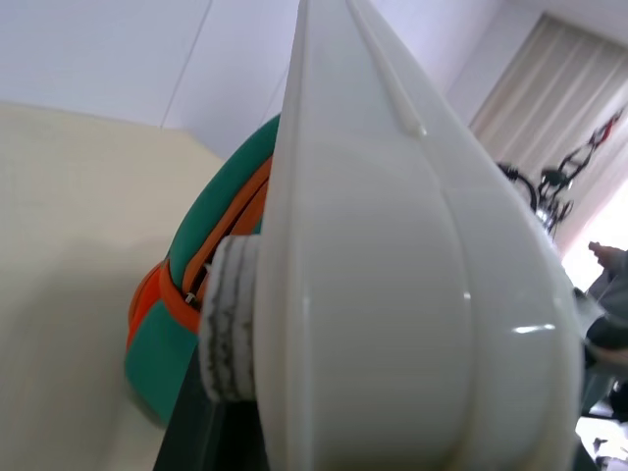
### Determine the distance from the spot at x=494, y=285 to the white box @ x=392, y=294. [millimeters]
17 mm

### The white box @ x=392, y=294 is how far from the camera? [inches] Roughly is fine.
2 in

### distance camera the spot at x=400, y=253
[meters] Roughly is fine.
0.06 m

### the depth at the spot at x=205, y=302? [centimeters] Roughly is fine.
6 cm

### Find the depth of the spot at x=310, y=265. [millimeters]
60 mm

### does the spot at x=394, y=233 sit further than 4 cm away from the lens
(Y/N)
Y

